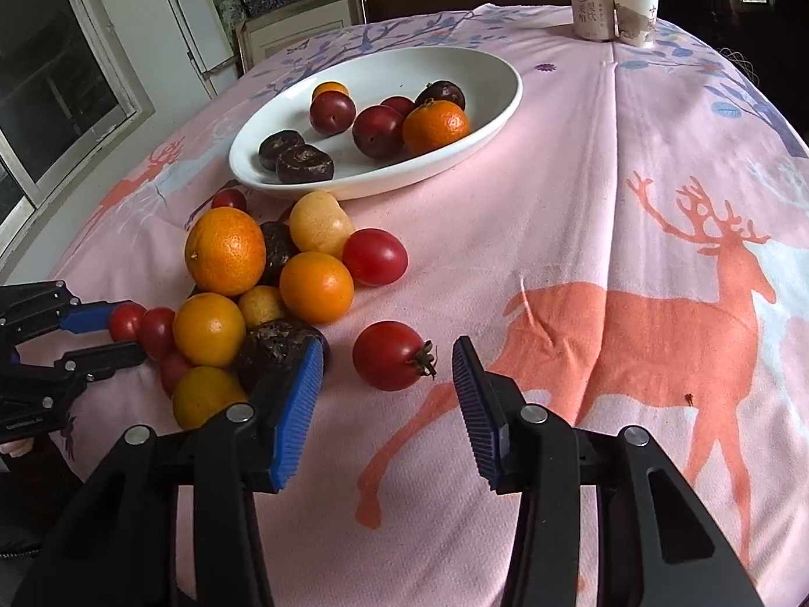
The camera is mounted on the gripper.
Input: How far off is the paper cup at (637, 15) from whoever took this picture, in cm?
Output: 30.8 centimetres or so.
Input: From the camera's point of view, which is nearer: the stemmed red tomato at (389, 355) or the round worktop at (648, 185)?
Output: The stemmed red tomato is the nearer one.
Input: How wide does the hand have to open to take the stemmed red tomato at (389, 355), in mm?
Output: Maybe 29 millimetres.
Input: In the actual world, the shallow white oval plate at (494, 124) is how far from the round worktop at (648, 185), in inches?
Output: 4.3 inches or so.
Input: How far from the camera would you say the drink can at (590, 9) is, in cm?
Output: About 34.8 centimetres.
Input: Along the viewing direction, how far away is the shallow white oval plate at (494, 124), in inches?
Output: Maybe 8.1 inches.
